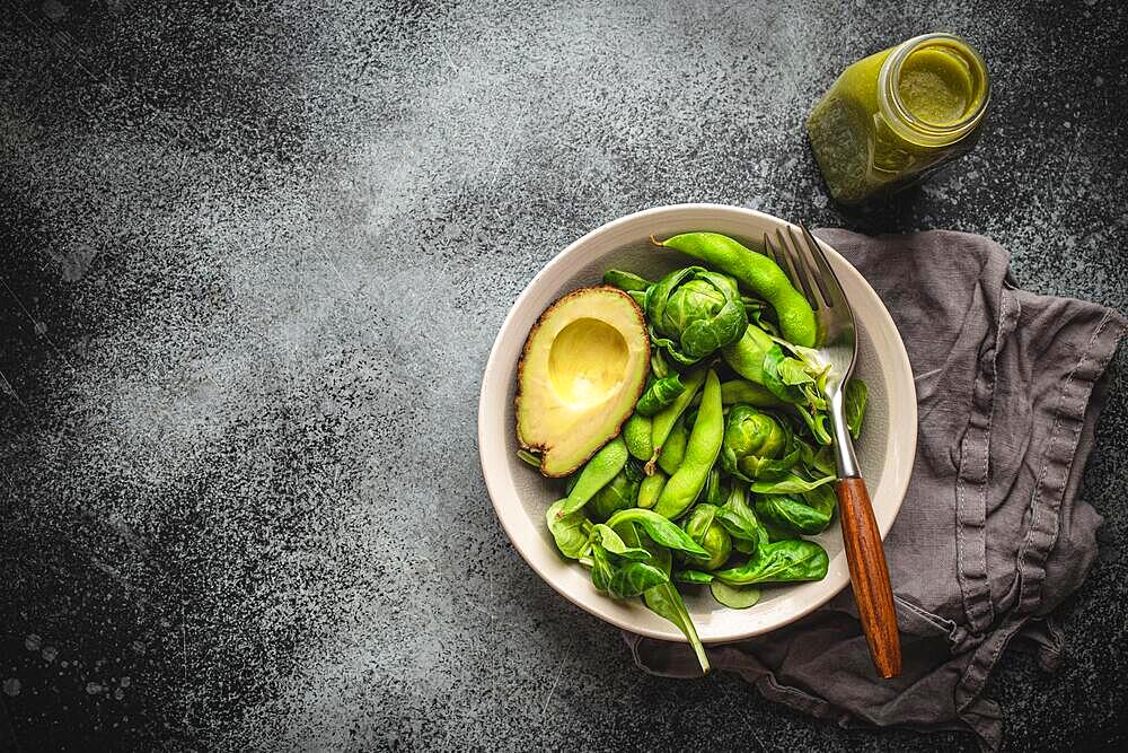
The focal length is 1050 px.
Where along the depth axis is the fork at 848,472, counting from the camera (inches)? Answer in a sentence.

In this image, the depth of the fork at 848,472 is roughly 17.8 in.

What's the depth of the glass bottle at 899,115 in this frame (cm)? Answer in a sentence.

The glass bottle at 899,115 is at a depth of 44.7 cm.

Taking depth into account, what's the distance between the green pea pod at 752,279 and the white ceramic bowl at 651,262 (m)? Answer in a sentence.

The distance from the green pea pod at 752,279 to the white ceramic bowl at 651,262 is 0.049 m.

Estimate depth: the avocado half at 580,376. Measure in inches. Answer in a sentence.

From where the picture was taken, the avocado half at 580,376 is about 18.8 in away.

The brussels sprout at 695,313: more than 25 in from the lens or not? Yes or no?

No.

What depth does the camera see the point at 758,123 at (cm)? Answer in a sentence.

The estimated depth of the point at 758,123 from the camera is 53.5 cm.

